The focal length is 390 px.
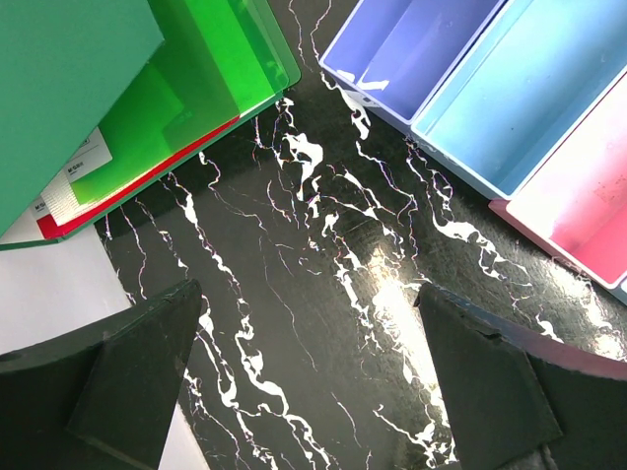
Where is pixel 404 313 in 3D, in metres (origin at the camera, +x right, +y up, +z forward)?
(0.076, -0.066, 0.318)

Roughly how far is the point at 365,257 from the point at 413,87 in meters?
0.141

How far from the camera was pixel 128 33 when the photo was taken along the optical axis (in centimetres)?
20.3

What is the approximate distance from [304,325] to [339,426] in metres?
0.096

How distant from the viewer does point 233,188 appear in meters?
0.352

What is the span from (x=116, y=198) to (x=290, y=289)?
19.5 centimetres

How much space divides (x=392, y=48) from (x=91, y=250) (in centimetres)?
35.2

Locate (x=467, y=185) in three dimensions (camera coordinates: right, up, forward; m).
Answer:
(0.119, 0.038, 0.296)

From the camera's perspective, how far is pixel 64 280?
0.388 m

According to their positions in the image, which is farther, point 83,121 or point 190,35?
point 190,35

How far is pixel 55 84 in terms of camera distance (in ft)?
0.798

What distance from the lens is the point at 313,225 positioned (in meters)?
0.333

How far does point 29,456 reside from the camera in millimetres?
64

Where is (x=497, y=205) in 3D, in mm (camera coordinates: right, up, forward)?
(124, 20, 259)

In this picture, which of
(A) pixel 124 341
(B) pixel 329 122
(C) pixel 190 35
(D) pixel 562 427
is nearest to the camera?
(D) pixel 562 427

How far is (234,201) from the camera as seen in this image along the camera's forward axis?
1.157ft

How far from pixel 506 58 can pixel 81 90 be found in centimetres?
28.7

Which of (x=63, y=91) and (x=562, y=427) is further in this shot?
(x=63, y=91)

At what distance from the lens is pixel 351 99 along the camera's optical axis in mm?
316

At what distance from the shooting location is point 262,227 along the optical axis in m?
0.347

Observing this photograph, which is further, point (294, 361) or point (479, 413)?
point (294, 361)

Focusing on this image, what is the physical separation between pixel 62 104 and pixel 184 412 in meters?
0.302

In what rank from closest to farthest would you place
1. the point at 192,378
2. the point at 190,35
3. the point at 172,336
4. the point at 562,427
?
the point at 562,427 < the point at 172,336 < the point at 190,35 < the point at 192,378
